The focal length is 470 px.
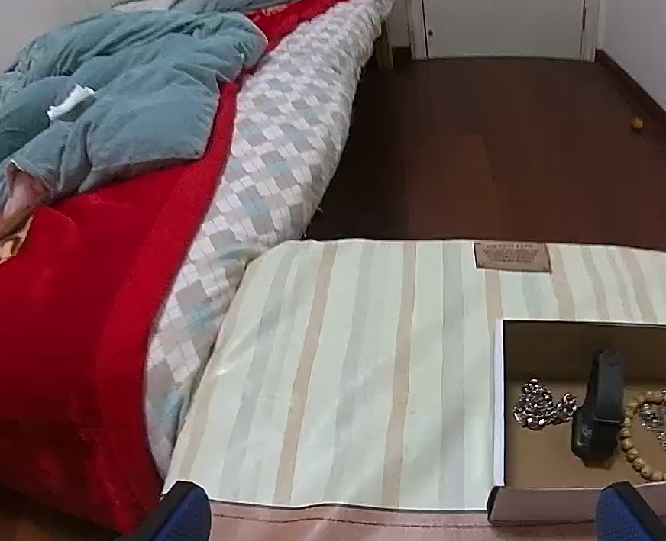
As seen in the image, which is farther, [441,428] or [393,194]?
[393,194]

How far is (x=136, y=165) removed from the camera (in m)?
0.626

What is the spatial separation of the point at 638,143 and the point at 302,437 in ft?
5.401

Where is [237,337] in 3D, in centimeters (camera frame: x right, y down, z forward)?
(-9.0, 6.1, 43.0)

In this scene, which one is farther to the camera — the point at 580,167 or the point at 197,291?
the point at 580,167

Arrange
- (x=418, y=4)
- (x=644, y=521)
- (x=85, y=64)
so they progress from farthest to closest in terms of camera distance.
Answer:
(x=418, y=4)
(x=85, y=64)
(x=644, y=521)

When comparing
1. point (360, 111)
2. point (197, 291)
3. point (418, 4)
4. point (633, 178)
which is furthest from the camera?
point (418, 4)

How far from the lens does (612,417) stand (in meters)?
0.255

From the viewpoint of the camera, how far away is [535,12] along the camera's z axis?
191.5 centimetres

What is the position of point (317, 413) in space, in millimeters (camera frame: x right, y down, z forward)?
(-14, 111, 357)

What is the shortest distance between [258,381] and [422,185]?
1.078 m

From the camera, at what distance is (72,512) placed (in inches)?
21.04

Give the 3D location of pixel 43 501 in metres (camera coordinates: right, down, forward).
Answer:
(-0.458, 0.320, 0.551)

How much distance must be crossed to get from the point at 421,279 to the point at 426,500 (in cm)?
21.3

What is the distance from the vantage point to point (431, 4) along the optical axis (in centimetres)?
199.9

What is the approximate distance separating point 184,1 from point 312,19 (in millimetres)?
977

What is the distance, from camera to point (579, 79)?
6.059 feet

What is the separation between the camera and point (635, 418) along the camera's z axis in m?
0.291

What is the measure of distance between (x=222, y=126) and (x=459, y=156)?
96.8cm

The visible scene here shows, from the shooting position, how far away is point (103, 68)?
0.831 meters

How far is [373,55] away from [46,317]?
2.139m

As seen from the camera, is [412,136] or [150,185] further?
[412,136]

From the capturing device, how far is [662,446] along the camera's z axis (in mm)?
268
